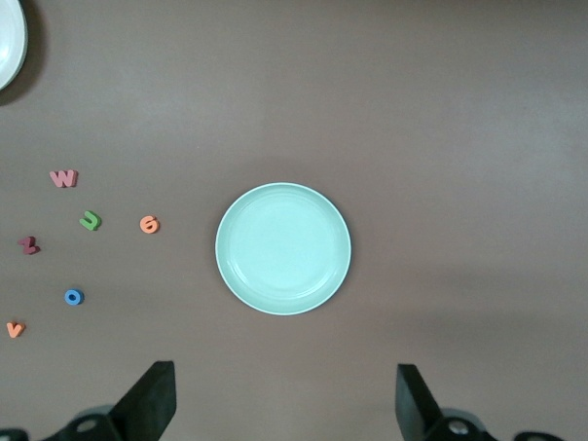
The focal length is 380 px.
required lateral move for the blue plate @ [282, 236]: Left
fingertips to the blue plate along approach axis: 41.0 cm
